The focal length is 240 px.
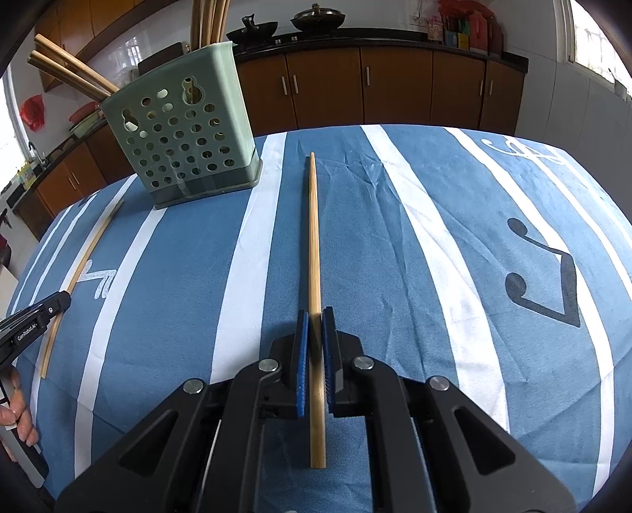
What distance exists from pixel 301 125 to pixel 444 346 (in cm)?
137.6

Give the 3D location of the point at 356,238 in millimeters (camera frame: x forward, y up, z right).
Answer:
(167, 12, 28)

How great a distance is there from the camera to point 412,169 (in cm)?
22.1

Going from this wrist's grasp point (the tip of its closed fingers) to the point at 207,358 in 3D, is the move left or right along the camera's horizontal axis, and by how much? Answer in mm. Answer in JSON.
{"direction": "left", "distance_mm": 63}

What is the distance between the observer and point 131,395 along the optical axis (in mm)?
104

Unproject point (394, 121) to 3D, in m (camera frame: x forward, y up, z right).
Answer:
(1.212, 0.783, 0.459)

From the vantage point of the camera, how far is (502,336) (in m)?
0.106

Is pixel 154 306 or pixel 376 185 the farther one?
pixel 376 185

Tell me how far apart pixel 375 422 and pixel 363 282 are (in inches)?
3.77

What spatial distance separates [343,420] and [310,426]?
16 mm

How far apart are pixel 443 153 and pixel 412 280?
7.63 inches

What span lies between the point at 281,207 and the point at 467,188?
0.175 metres

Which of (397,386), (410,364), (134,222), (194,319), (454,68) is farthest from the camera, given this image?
(454,68)

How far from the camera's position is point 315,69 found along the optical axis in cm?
97.6

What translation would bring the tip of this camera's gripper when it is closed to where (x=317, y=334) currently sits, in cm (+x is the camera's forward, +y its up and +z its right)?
(-0.7, -0.4, 0.0)

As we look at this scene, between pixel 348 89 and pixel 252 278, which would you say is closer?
pixel 252 278

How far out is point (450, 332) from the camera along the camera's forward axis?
0.377 feet

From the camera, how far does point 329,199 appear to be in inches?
7.82

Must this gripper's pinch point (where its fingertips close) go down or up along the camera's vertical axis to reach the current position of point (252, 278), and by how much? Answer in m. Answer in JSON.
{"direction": "up", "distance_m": 0.022}

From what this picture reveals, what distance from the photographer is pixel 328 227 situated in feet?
0.583

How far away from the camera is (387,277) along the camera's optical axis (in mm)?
144

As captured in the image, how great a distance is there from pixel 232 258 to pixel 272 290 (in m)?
0.044

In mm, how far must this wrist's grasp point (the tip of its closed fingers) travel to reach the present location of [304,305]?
14

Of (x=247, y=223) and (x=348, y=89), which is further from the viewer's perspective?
(x=348, y=89)

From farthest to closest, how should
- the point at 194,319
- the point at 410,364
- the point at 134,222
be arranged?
the point at 134,222 → the point at 194,319 → the point at 410,364

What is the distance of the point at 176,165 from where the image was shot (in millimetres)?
197

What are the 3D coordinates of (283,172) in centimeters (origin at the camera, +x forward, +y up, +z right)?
(23.7, 8.5, -3.3)
